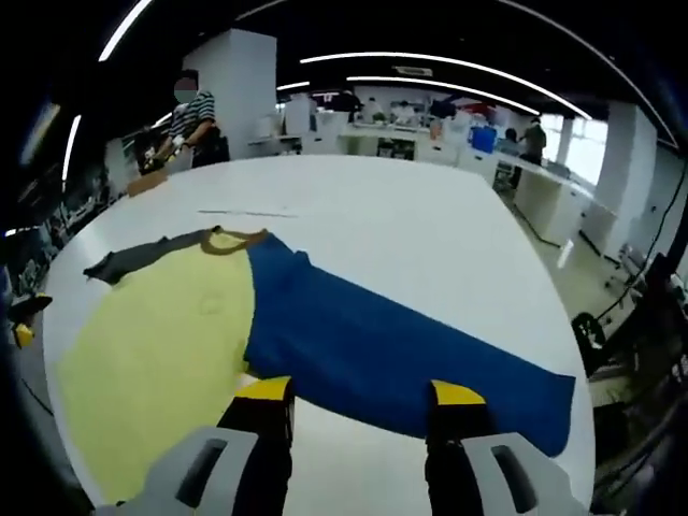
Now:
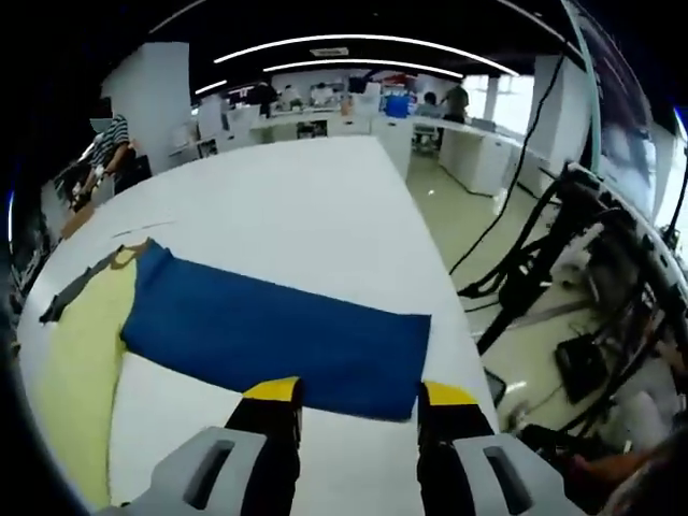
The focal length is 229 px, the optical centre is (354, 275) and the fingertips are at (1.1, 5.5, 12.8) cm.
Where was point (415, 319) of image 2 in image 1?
[563, 380]
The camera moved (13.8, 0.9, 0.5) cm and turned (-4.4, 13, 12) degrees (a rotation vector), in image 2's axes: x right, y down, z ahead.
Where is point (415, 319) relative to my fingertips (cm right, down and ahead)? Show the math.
Match in image 1: (563, 380)
Lens distortion: too large to triangulate
Estimated depth: about 18.4 cm
Right of the camera: about 5.1 cm
Down from the camera: about 3.7 cm
Offset = (right, down, depth) - fingertips = (5.1, 3.7, 18.4) - (1.1, 5.5, 12.8) = (4.0, -1.8, 5.6) cm
Between the fingers? no
